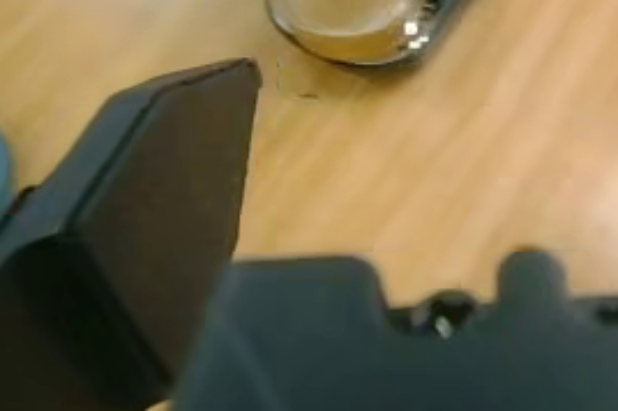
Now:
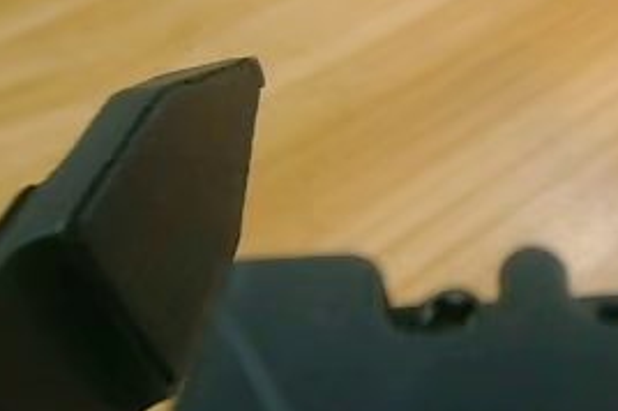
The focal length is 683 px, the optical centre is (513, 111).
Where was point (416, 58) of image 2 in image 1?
hidden
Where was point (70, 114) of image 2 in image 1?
out of view
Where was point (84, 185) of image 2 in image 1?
on the gripper
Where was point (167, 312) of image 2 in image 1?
on the gripper
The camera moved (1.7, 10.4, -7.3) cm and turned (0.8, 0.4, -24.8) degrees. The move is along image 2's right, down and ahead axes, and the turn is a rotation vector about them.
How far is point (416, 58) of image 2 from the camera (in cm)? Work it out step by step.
Match in image 1: hidden, so can't triangulate
Depth ≈ 37.1 cm
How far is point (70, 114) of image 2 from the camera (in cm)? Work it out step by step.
Match in image 1: out of view, so can't triangulate
Depth ≈ 31.9 cm
